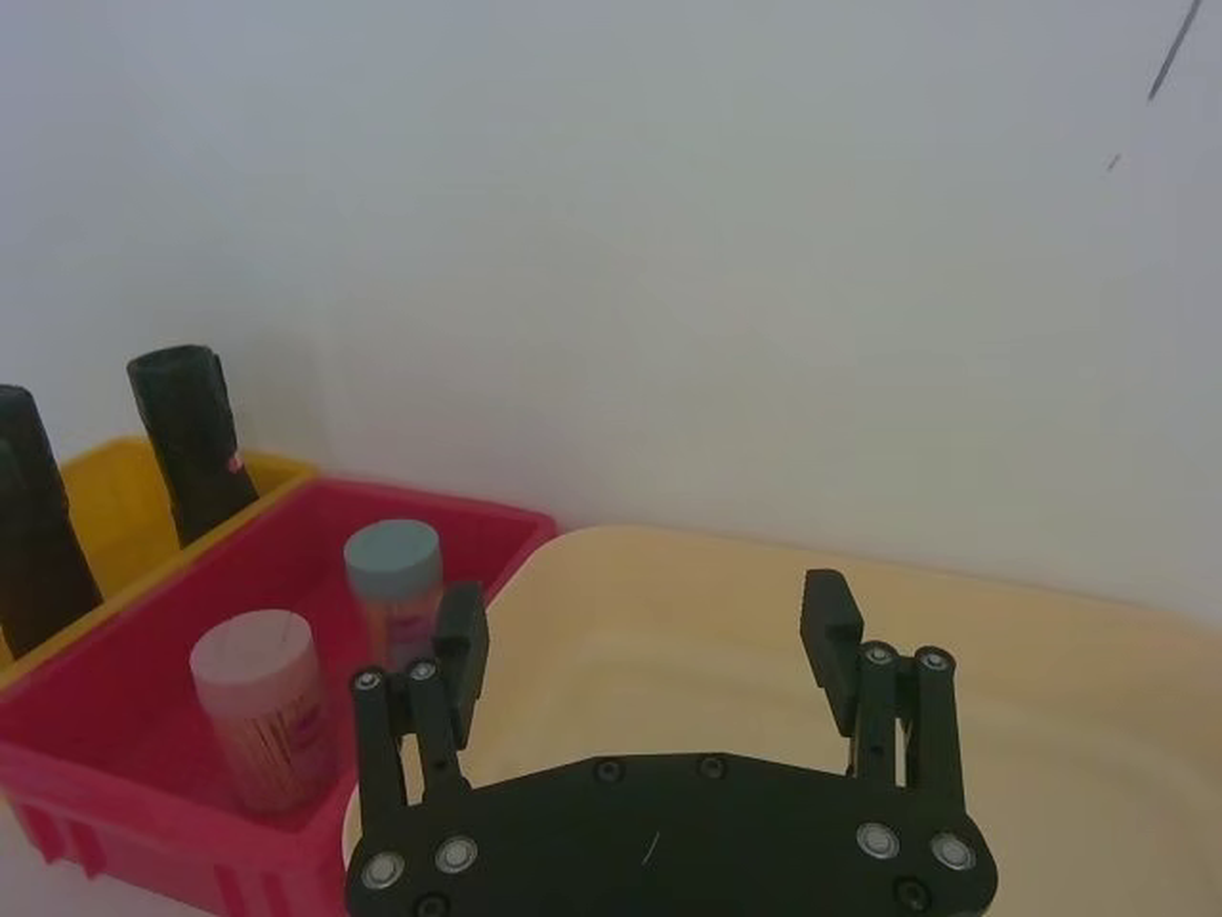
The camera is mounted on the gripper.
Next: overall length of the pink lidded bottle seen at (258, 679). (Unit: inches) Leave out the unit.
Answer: 3.5
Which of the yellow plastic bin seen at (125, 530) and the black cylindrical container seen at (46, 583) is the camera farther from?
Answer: yellow plastic bin
